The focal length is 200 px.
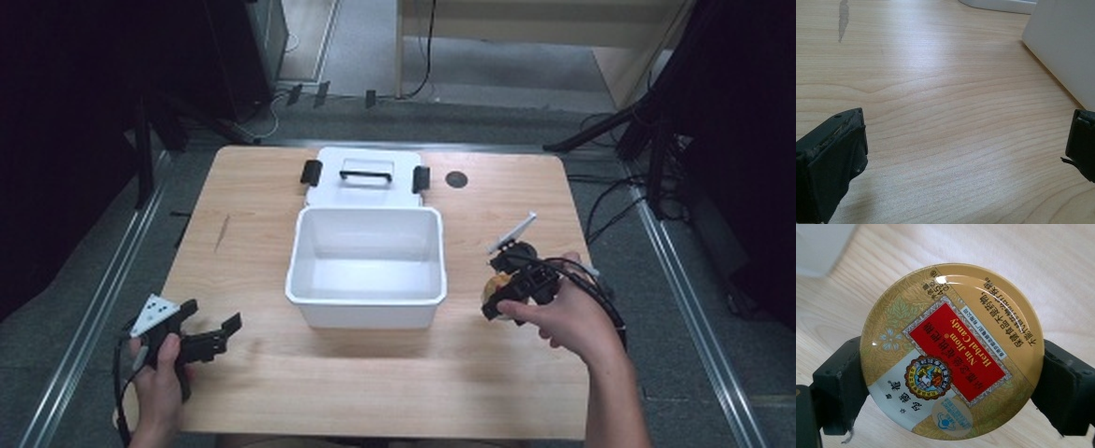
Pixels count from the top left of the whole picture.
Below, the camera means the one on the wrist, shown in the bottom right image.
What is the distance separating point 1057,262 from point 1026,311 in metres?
0.140

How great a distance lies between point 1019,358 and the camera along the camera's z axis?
7.2 cm

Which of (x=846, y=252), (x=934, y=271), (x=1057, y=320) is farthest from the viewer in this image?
(x=1057, y=320)

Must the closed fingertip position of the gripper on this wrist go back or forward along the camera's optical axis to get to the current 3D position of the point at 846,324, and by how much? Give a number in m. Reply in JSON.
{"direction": "forward", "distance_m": 0.062}

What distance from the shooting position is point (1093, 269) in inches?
7.20

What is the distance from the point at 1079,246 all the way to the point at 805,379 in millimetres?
270

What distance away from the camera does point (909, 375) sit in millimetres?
71

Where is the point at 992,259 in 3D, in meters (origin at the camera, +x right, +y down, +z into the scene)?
(0.040, -0.065, 0.176)

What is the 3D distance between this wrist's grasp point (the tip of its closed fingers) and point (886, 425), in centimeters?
12.4

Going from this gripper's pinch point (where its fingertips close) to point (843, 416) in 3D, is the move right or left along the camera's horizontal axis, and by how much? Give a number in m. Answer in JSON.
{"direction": "left", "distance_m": 0.032}

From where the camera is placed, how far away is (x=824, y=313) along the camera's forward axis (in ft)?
0.565

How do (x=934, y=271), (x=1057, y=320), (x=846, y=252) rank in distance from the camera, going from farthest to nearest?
(x=1057, y=320) > (x=846, y=252) > (x=934, y=271)

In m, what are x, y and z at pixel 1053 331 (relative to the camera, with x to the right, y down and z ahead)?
(0.095, -0.004, 0.188)

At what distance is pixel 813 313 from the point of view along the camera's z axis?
171 mm

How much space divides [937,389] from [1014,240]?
0.510ft

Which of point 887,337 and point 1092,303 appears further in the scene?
point 1092,303

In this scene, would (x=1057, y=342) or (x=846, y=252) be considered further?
(x=1057, y=342)

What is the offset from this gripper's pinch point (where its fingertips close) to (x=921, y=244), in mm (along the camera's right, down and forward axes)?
(-20, -84, 58)

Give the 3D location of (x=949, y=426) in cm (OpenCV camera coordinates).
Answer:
(0.1, 3.3, 7.5)

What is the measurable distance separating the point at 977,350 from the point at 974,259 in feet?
0.415

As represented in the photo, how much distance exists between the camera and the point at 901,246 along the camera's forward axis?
0.556ft

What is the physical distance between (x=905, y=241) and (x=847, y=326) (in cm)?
9.0

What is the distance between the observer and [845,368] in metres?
0.063

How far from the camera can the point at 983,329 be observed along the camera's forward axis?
6.9 centimetres

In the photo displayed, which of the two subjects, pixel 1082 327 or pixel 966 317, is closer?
pixel 966 317

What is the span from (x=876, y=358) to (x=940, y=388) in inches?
0.99

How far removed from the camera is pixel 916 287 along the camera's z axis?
0.218 ft
